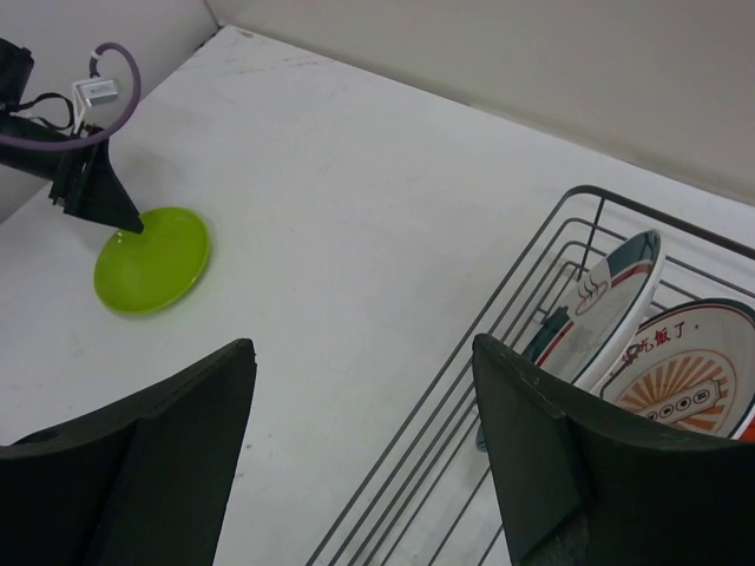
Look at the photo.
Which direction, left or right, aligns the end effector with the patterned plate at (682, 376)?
right
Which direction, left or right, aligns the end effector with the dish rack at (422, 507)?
right
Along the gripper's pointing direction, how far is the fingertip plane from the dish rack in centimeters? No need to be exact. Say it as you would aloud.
three centimetres
